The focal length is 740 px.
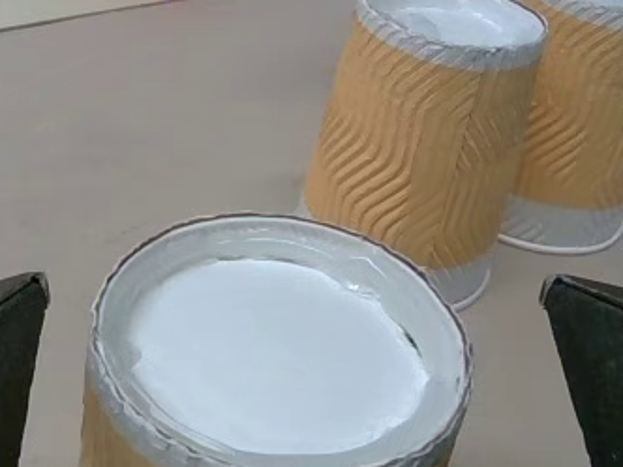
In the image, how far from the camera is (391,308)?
11.9 cm

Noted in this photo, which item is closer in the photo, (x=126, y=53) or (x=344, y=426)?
(x=344, y=426)

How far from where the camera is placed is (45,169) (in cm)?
27.2

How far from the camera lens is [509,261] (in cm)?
27.4

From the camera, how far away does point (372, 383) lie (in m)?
0.108

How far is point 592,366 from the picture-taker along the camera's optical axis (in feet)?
0.312

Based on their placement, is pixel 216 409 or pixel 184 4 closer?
pixel 216 409

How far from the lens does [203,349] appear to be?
0.352 feet

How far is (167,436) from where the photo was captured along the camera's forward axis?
3.71 inches

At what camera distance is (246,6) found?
431 mm

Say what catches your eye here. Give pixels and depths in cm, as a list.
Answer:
- cup (269,458): 9.4 cm

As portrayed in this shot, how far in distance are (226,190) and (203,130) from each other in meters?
0.046

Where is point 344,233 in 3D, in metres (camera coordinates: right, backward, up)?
(0.005, -0.126, 0.000)

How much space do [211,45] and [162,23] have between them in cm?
3.6

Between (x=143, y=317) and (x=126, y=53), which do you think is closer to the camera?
(x=143, y=317)

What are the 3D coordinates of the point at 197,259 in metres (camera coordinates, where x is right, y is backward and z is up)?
(-0.019, -0.120, -0.004)

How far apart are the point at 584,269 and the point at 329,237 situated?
0.587 feet
